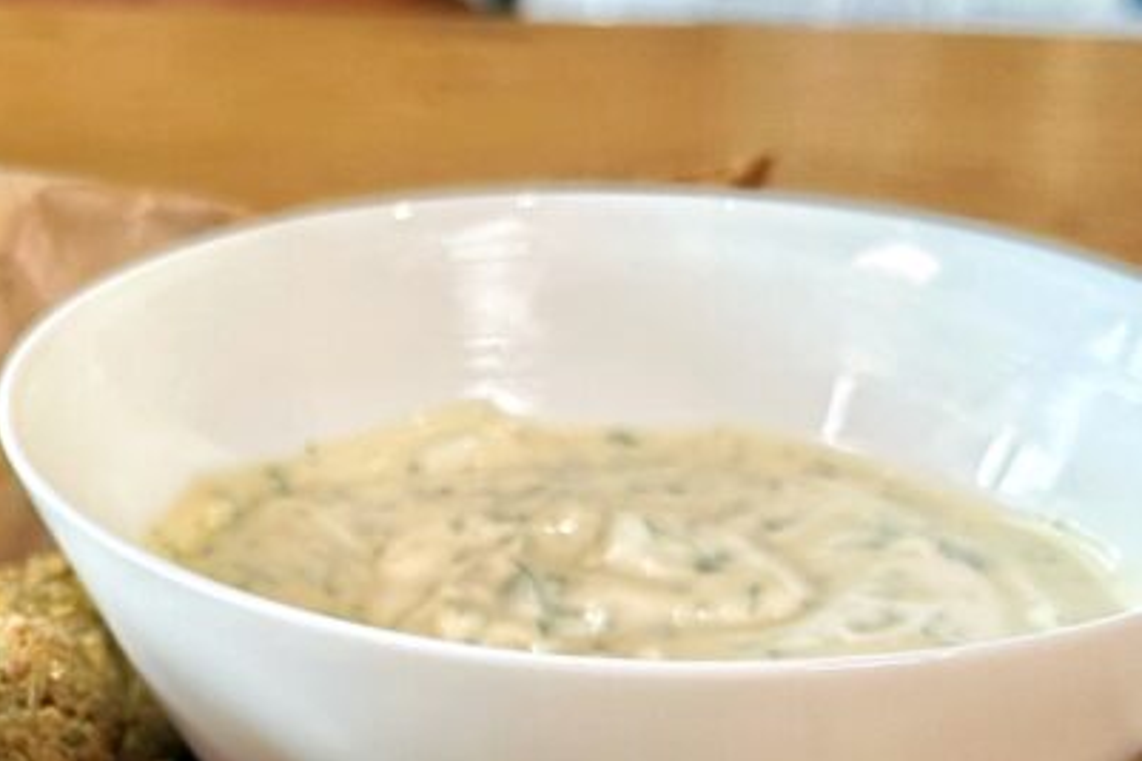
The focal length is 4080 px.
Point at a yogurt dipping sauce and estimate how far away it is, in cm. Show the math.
Position in the image: (633, 542)
Endpoints: (169, 517), (1114, 577)
Size in pixels = sqrt((1114 - 169)^2 + (577 - 517)^2) = 947 px
Actual size: about 10.6 cm
Depth = focal length * actual size / size in pixels = 4080 * 10.6 / 947 = 45.7 cm
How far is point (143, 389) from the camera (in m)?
0.482
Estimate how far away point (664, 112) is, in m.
0.625
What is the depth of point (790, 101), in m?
0.627
